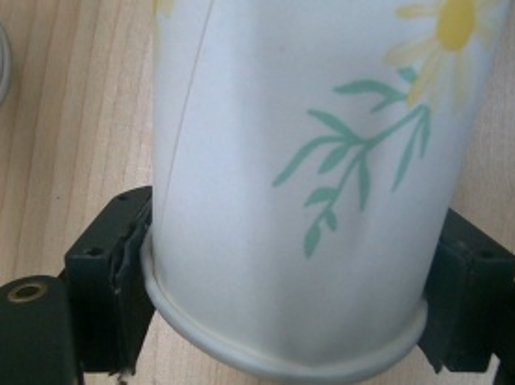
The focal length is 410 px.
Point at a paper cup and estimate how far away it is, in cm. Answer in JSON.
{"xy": [316, 92], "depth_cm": 5.3}
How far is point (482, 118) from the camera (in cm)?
15.0
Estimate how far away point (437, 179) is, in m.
0.063
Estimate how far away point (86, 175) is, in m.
0.166
